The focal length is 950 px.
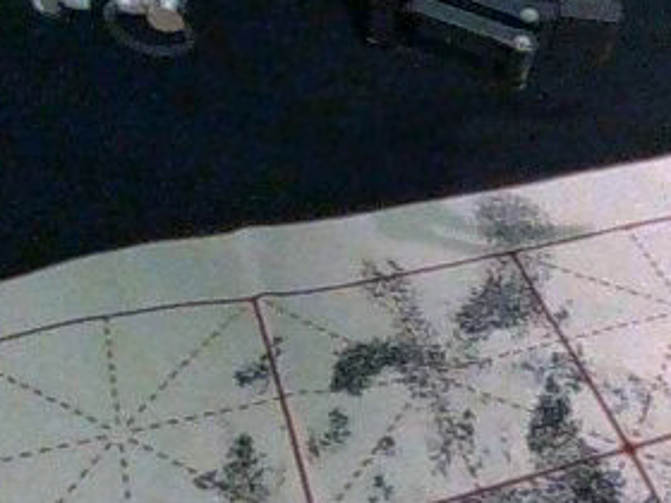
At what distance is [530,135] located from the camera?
1.351ft

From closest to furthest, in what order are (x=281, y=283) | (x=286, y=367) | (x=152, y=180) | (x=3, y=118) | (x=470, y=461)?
1. (x=470, y=461)
2. (x=286, y=367)
3. (x=281, y=283)
4. (x=152, y=180)
5. (x=3, y=118)

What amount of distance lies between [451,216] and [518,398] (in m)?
0.096

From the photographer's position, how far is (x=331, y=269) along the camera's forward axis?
0.351m

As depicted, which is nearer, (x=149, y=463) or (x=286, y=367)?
(x=149, y=463)

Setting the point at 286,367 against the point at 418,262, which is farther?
the point at 418,262

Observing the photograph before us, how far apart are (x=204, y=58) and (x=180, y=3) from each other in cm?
20.2

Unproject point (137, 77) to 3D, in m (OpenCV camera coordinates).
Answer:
(-0.088, -0.079, 0.455)

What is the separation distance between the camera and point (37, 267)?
0.359m

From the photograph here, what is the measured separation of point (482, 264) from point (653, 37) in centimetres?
20.4

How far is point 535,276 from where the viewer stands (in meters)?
0.342

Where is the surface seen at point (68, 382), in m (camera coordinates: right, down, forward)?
(-0.083, 0.042, 0.315)

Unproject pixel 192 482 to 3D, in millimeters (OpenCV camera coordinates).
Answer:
(-41, 68, 283)

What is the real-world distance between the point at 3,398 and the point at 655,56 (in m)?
0.335

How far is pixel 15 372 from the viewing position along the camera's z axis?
1.049 feet

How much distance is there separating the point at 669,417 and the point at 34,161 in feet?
0.888

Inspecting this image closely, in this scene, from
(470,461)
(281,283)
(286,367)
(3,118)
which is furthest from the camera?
(3,118)

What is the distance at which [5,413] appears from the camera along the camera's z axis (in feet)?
1.009

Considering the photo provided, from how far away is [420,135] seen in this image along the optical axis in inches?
16.33

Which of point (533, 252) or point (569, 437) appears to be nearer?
point (569, 437)

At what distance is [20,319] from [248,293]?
75 millimetres

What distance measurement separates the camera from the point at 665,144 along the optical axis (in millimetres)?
401

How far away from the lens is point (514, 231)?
0.362 metres
